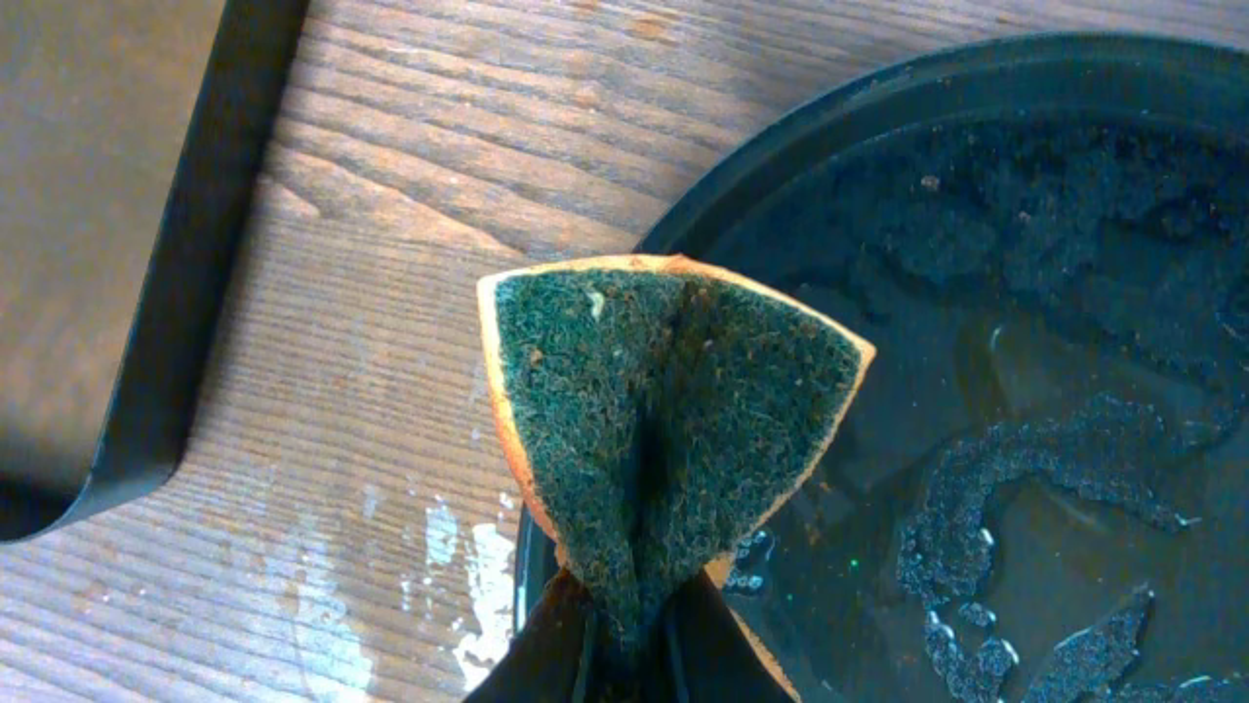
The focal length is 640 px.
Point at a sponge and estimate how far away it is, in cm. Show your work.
Position in the image: (674, 377)
Endpoints: (509, 271), (765, 519)
Span in the image = √((765 − 509)² + (519 − 271)²) = 356 px
True span ≈ 4.5 cm
Distance = focal length × true span / span in the image = 640 × 4.5 / 356 = 8.1 cm
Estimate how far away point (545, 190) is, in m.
0.228
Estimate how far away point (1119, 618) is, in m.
0.202
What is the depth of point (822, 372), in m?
0.082
